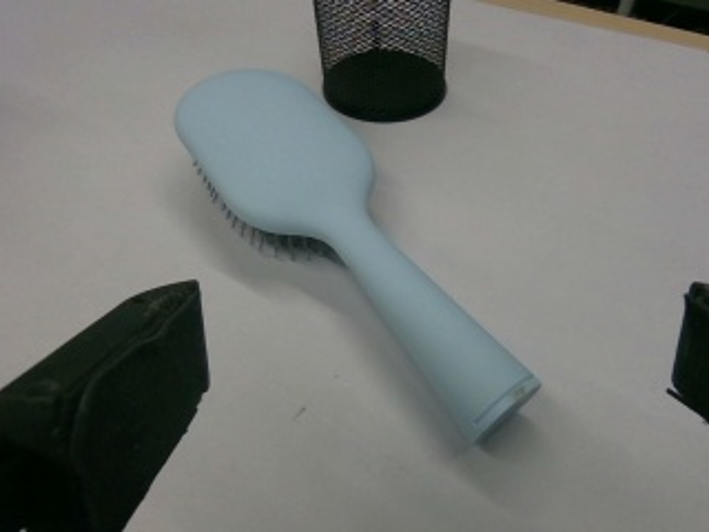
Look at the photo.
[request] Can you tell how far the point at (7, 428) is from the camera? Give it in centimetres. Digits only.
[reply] 5.7
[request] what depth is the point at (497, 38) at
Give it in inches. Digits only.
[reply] 14.3
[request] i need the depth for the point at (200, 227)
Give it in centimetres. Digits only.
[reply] 24.4
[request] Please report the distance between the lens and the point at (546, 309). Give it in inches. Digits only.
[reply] 7.8
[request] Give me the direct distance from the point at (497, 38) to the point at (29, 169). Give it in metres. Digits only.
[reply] 0.326
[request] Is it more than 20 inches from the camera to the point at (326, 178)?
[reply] No
